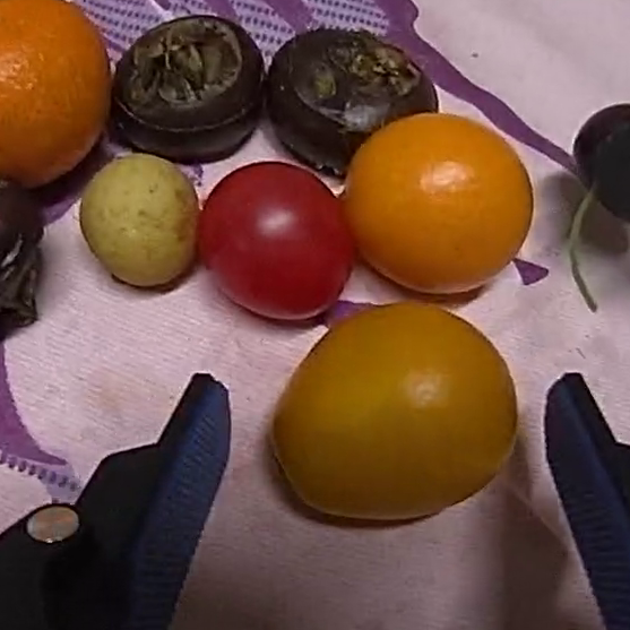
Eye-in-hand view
**Someone wants to drag the small orange at <394, 408> to the shiny red tomato at <275, 239>. Do they drag it right or left in the picture?**
left

**If the small orange at <394, 408> is your reference, is the shiny red tomato at <275, 239> up or down in this image?**
up

**Would a finger opening of 2 cm be too small for the small orange at <394, 408>?**
yep

**Check this for me: is the shiny red tomato at <275, 239> narrower than 1.8 cm?**
nope

